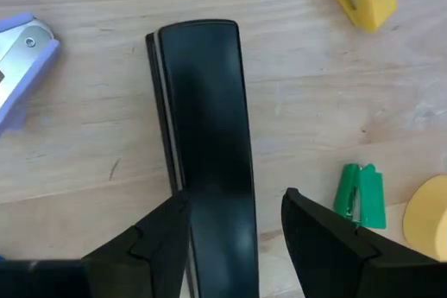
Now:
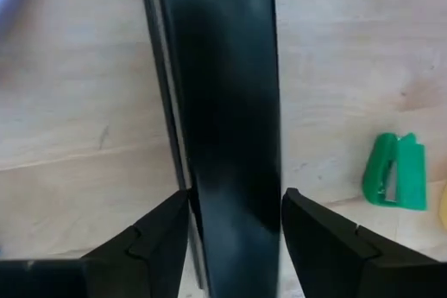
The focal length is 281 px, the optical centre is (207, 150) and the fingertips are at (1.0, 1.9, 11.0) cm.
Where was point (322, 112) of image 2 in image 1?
[297, 146]
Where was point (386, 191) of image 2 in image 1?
[353, 213]
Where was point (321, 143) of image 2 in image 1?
[297, 173]
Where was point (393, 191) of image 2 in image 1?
[358, 213]
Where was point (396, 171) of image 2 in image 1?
[359, 196]
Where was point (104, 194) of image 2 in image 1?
[111, 220]
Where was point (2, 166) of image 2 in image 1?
[25, 196]
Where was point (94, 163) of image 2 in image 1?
[104, 193]
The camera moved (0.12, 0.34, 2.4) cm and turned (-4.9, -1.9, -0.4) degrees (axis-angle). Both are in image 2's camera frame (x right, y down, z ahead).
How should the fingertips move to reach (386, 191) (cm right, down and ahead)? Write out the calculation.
Same point in image 1: (353, 213)
Lens distortion: small
Without the rotation = (353, 213) rotated by (4.9, 1.9, 0.4) degrees = (362, 190)
Parallax in x = 362 - 386 = -24 px
Pixels from centre = 362 - 207 = 155 px
Depth = (focal length * move right - pixels from centre * move ahead) / parallax = (281 * 0.12 - 155 * 2.4) / (-24) = (33.72 - 372) / (-24) = -338.28 / (-24) = 14.1 cm
Right of the camera = (x - centre x) * depth / focal length = (386 - 207) * 14.1 / 281 = 9.0 cm
Down from the camera = (y - centre y) * depth / focal length = (191 - 150) * 14.1 / 281 = 2.1 cm
From the fingertips = (right, down, depth) - fingertips = (9.0, 2.1, 14.1) - (1.0, 1.9, 11.0) = (8.0, 0.2, 3.1) cm
Between the fingers? no
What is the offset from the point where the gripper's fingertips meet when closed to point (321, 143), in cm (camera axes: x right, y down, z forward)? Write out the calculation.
Same point in image 1: (297, 173)
Lens distortion: small
Without the rotation = (297, 173) rotated by (4.9, 1.9, 0.4) degrees = (307, 150)
Parallax in x = 307 - 321 = -14 px
Pixels from centre = 307 - 207 = 100 px
Depth = (focal length * move right - pixels from centre * move ahead) / parallax = (281 * 0.12 - 100 * 2.4) / (-14) = (33.72 - 240) / (-14) = -206.28 / (-14) = 14.7 cm
Right of the camera = (x - centre x) * depth / focal length = (321 - 207) * 14.7 / 281 = 6.0 cm
Down from the camera = (y - centre y) * depth / focal length = (143 - 150) * 14.7 / 281 = -0.4 cm
From the fingertips = (right, down, depth) - fingertips = (6.0, -0.4, 14.7) - (1.0, 1.9, 11.0) = (5.0, -2.3, 3.7) cm
Between the fingers? no
